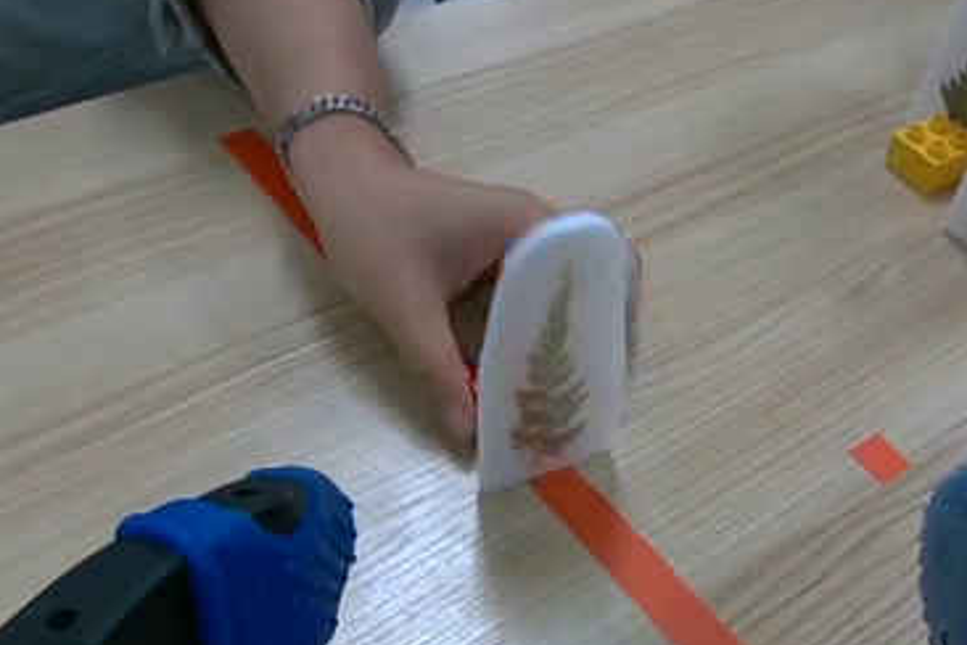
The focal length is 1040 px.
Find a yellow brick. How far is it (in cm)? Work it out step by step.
Pixel: (931, 151)
Endpoints: (912, 186), (946, 119)
Size in the image = √((946 − 912)² + (186 − 119)²) = 75 px
Actual size ≈ 4.0 cm
Distance from the camera = focal length × actual size ÷ size in the image = 1040 × 4.0 ÷ 75 = 55.5 cm
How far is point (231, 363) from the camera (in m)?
0.42
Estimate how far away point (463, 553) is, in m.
0.37
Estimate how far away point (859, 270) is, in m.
0.49
